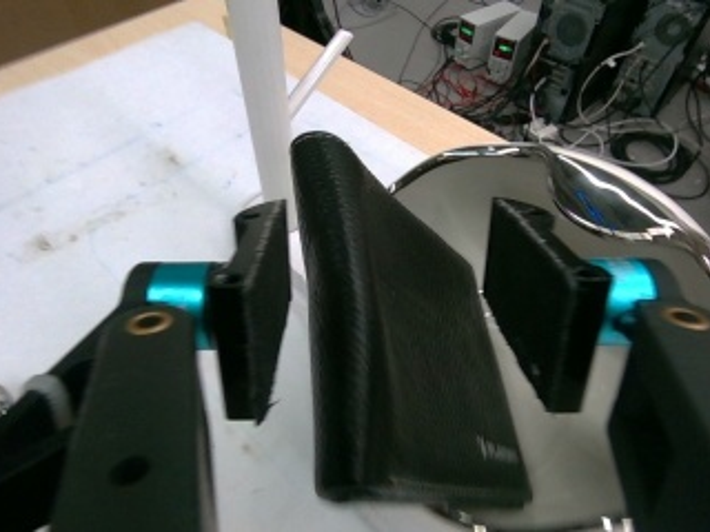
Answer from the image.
Q1. Out of the spot at [677, 247] and the spot at [498, 38], which one is the farther away?
A1. the spot at [498, 38]

Q2. Where along the depth axis is the black textured wallet at [391, 333], counting from the camera? Answer in cm.
A2. Depth: 12.3 cm.

Q3. what depth is the shiny metal bowl at [657, 209] at
Answer in cm.
A3. It's about 13.8 cm away.

Q4. quick q: the spot at [595, 25] under 180 cm from the cam? Answer yes or no.
A4. Yes

Q5. How far is the spot at [671, 211] from me, looking through this camera? Answer in cm.
A5. That's 13.9 cm.

Q6. Does the camera see the spot at [529, 23] from a shorter distance than the spot at [555, 45]? Answer yes or no.
A6. No

Q7. Depth estimate for the spot at [120, 43], please. Answer in cm.
A7. Close to 45.7 cm.

Q8. Between the black textured wallet at [391, 333] and the shiny metal bowl at [657, 209], how far is it? Answer in cm.
A8. My estimate is 8.6 cm.

